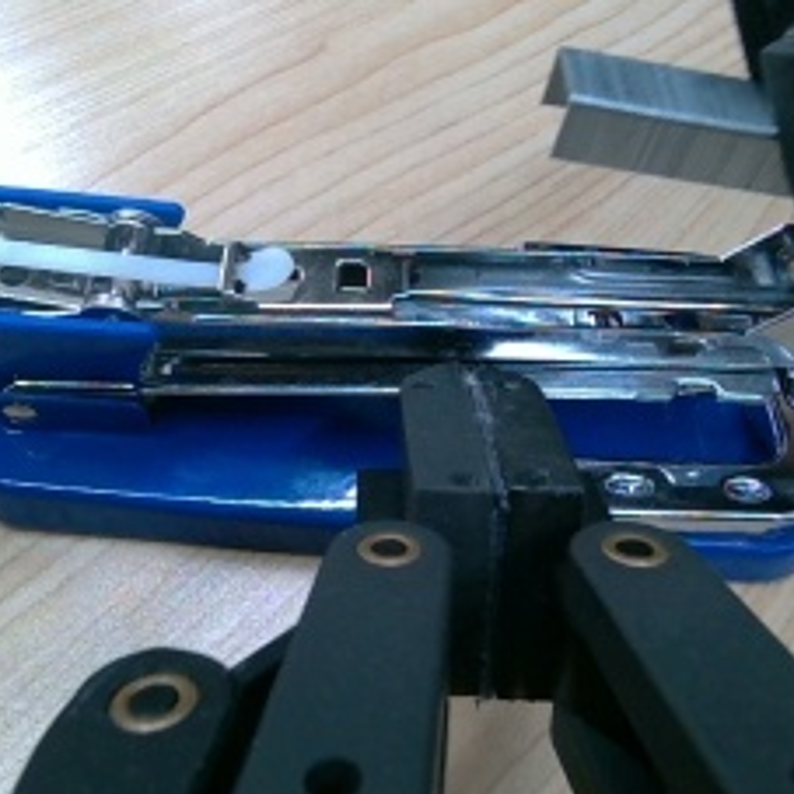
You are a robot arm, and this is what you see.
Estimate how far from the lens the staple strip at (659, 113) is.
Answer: Approximately 86 millimetres.
